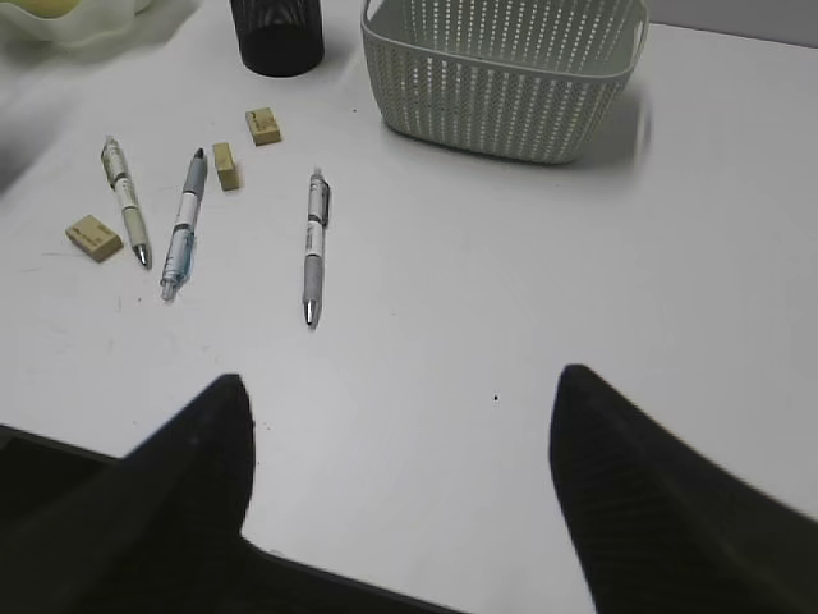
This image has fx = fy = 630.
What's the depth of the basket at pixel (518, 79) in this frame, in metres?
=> 0.435 m
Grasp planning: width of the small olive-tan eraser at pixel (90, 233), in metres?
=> 0.021 m
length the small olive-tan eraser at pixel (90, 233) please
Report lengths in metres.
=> 0.034 m
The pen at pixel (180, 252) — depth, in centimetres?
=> 43.4 cm
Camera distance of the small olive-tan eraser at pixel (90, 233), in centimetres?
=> 43.3 cm
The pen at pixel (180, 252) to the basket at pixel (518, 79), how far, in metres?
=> 0.261 m
